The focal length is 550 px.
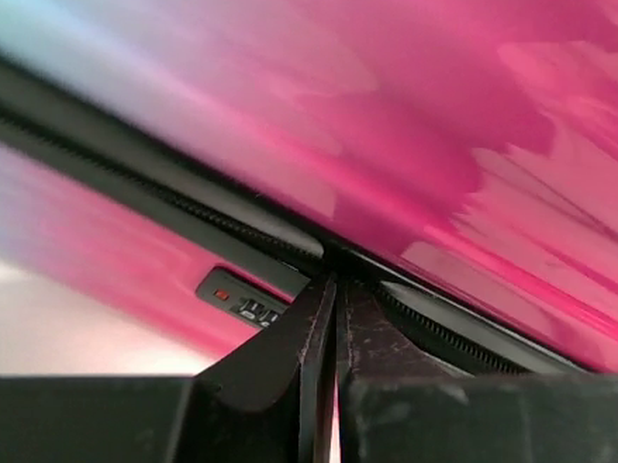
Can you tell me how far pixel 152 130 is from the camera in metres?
0.140

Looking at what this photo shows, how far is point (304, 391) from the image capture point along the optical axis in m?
0.080

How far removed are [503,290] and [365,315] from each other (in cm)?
5.3

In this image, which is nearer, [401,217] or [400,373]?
[400,373]

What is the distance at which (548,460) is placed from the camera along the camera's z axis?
30mm

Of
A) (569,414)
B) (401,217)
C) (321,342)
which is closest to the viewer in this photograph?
(569,414)

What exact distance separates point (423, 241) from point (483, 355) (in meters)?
0.039

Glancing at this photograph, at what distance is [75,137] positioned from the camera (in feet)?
0.487

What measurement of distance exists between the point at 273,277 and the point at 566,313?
81mm

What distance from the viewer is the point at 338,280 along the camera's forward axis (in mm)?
143

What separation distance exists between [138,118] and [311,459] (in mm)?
92

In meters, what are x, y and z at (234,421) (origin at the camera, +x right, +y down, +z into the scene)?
(-0.006, 0.015, 0.043)

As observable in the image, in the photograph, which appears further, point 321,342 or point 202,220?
point 202,220

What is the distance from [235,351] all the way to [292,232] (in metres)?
0.060

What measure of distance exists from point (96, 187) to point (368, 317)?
89 millimetres

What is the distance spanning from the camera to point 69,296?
0.216 m

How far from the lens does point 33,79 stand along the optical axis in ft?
0.458

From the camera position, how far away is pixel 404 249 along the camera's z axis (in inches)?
5.63

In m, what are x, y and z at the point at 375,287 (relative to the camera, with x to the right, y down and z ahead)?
(0.019, 0.016, 0.152)

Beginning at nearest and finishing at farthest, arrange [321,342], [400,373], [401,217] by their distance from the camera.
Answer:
[400,373]
[321,342]
[401,217]

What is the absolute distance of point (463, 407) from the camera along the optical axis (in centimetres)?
3.2

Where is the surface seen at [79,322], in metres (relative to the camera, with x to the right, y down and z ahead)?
(-0.086, 0.034, 0.215)

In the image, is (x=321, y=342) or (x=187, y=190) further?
(x=187, y=190)
